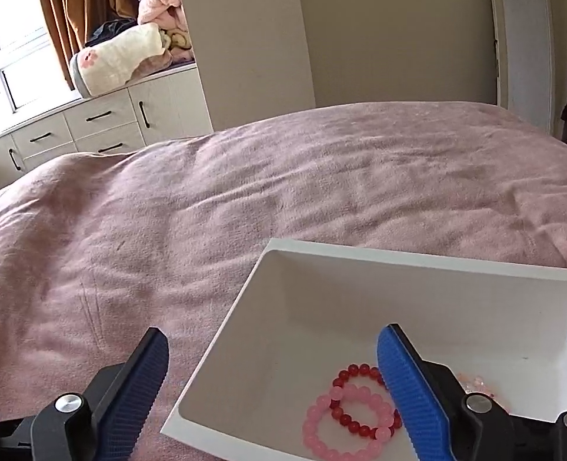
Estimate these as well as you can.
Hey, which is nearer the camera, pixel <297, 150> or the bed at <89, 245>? bed at <89, 245>
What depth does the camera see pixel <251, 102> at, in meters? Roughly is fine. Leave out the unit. 1.21
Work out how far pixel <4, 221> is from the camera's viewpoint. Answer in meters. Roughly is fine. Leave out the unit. 0.49
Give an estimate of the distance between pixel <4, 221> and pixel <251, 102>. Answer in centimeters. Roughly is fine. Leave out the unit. 92
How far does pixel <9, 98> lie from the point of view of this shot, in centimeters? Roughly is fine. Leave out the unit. 181
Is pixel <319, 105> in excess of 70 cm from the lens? Yes.
